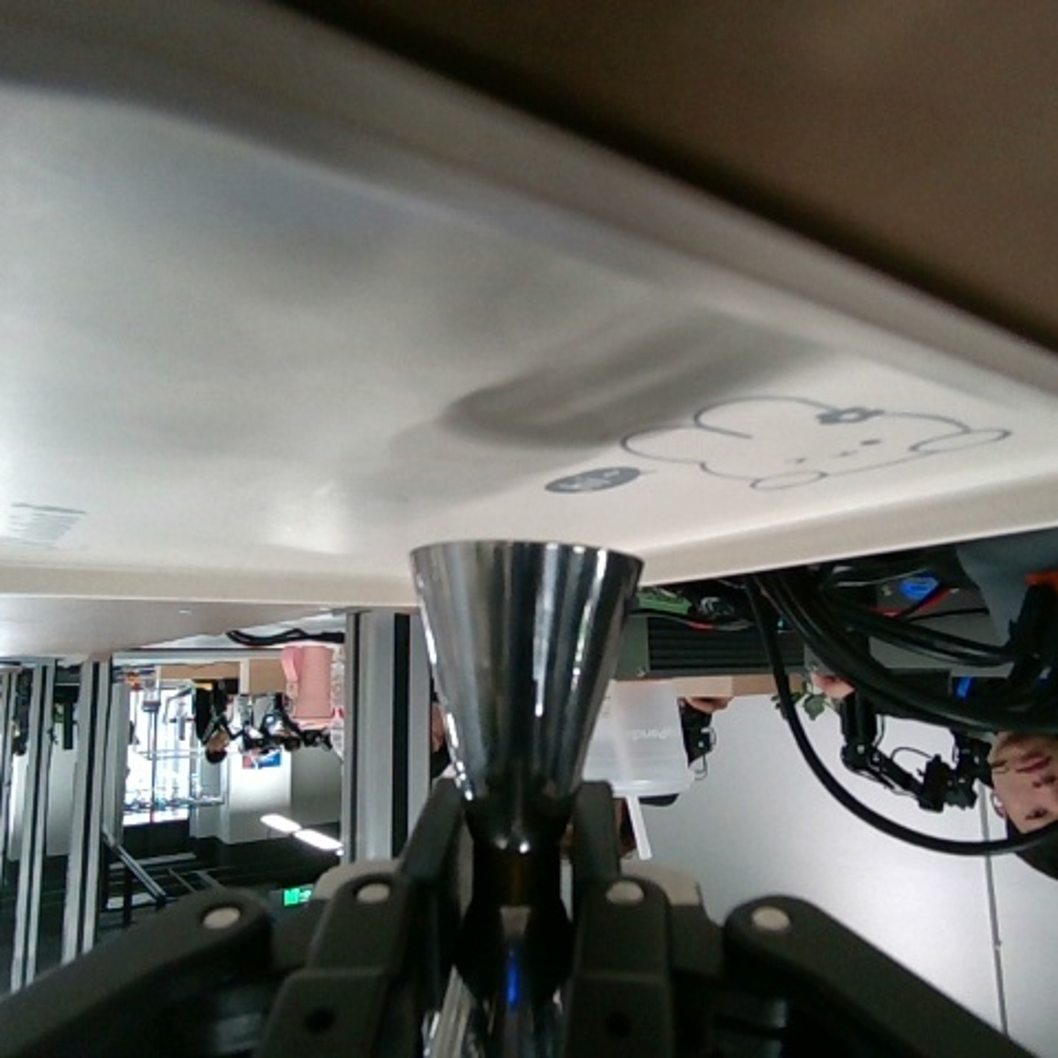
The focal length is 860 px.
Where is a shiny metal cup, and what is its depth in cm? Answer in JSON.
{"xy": [525, 618], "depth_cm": 13.2}
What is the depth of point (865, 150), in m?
0.074
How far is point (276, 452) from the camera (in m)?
0.159
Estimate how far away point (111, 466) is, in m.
0.164
